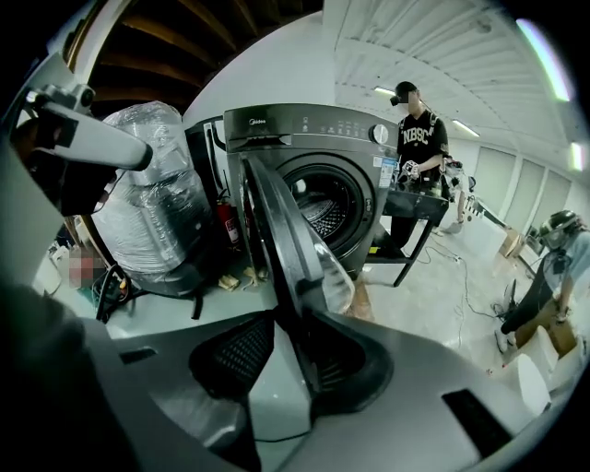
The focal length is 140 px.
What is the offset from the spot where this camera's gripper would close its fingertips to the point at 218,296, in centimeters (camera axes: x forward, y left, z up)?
(63.5, 45.6, -28.3)

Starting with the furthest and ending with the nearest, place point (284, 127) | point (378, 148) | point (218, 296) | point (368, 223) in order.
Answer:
point (218, 296), point (368, 223), point (378, 148), point (284, 127)

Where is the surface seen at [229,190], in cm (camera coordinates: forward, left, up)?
(112.6, 59.4, 44.5)

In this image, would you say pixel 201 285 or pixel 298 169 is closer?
pixel 298 169

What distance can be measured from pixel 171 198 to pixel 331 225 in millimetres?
818

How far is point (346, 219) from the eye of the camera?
23.81 inches

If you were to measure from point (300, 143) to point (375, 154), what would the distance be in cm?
25.4

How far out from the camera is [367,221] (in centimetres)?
54.7

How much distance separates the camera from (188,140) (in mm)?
875

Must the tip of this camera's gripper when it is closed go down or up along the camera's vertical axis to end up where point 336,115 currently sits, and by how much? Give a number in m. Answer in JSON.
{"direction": "up", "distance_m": 0.411}

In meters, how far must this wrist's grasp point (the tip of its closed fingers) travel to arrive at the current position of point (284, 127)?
0.43

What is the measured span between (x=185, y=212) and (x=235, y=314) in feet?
2.05

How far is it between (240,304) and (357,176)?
0.84 metres

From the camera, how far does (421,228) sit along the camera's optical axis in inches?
71.98

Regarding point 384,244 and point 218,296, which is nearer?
point 218,296

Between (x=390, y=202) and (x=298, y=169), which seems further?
(x=390, y=202)

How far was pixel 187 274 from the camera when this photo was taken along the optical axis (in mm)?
651

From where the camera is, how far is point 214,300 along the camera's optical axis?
2.362 feet

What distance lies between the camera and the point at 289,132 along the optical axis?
33.4cm

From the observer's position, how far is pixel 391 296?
1.03 m

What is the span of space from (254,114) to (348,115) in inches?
10.52

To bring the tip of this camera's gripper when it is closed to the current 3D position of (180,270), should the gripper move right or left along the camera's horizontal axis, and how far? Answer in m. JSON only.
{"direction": "left", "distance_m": 0.625}

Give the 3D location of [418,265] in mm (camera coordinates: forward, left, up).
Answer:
(1287, -1406, -294)

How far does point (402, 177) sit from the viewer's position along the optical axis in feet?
2.59

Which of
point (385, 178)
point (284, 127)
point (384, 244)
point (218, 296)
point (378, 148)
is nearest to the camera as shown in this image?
point (284, 127)

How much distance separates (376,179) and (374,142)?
0.13 metres

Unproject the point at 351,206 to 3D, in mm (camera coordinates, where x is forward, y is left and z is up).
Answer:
(544, -230, 138)
